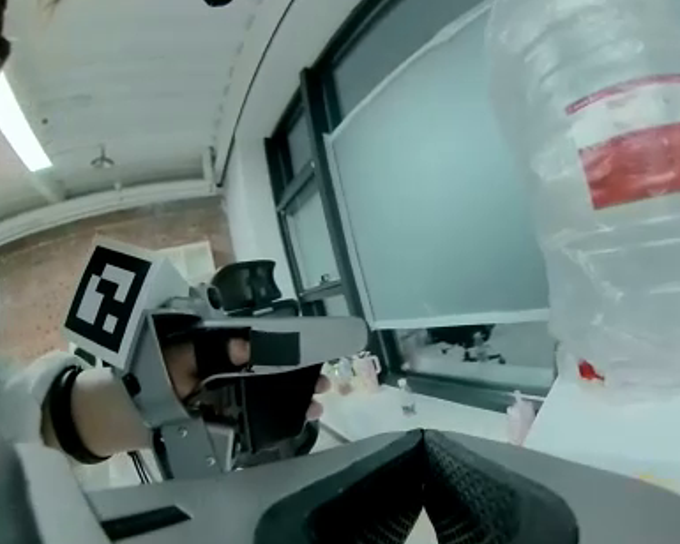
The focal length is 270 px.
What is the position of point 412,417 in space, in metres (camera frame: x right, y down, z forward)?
(0.281, 0.623, 1.004)

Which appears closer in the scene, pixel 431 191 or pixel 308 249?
pixel 431 191

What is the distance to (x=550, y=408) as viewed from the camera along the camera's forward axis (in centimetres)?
22.6

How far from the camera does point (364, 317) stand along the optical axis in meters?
1.664

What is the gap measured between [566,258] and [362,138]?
141.6 centimetres

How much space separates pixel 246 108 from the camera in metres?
2.104

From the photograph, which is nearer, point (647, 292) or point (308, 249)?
point (647, 292)

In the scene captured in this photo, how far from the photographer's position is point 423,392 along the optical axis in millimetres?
1285

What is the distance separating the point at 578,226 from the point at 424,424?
3.644 feet

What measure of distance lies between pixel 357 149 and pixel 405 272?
752mm

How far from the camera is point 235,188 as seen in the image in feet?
8.916

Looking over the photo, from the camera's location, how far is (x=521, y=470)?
2.13 inches

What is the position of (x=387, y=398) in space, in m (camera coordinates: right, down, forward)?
(0.242, 0.716, 1.398)

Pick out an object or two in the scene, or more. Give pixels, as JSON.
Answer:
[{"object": "white water dispenser", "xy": [668, 423]}, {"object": "water bottle", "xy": [640, 173]}]

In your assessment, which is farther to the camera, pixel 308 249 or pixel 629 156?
pixel 308 249

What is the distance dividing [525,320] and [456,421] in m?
0.528

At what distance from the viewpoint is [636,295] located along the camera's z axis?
0.131 metres

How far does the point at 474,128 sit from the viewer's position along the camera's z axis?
32.97 inches
